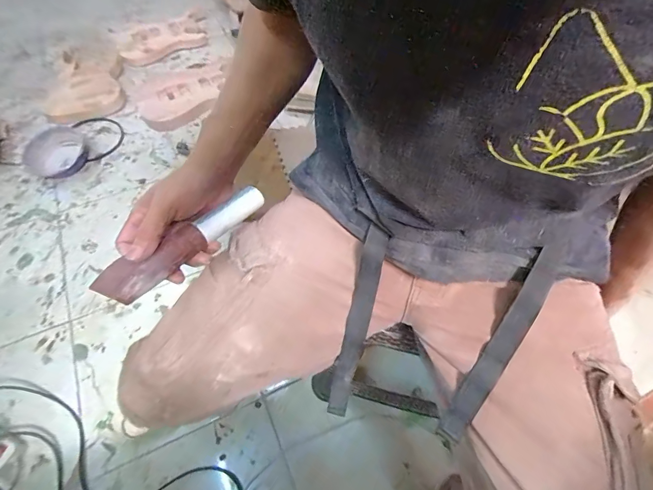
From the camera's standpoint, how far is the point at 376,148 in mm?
281

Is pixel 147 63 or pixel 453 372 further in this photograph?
pixel 147 63

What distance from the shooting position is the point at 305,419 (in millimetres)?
828

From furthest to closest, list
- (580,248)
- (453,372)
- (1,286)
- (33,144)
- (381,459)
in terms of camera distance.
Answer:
(33,144) > (1,286) > (381,459) > (453,372) > (580,248)

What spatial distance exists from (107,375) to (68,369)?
0.103 metres

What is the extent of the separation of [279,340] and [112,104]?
4.525ft

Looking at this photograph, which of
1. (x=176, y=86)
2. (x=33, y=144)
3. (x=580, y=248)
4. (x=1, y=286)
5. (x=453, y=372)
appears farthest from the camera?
(x=176, y=86)

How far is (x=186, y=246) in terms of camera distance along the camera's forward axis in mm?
385

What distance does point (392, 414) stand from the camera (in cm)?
83.6

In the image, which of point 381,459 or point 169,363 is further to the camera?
point 381,459

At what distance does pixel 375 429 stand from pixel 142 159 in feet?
3.663

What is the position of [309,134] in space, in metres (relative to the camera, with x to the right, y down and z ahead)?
(-0.050, -0.336, 1.094)

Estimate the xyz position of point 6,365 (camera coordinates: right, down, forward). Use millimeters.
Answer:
(-771, 290, 864)

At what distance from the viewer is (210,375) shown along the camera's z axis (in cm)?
41.5

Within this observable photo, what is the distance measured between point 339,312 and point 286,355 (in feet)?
0.269

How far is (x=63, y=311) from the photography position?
94.8 cm

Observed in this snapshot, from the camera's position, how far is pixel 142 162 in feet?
4.049

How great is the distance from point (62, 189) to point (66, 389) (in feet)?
2.070

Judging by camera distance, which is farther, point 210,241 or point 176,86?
point 176,86

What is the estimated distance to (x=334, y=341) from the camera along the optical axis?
1.374 ft

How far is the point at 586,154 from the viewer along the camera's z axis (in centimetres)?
19.3

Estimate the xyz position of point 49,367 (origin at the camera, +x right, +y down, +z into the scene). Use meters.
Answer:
(-0.675, 0.297, 0.872)

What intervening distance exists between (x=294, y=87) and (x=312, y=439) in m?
0.730
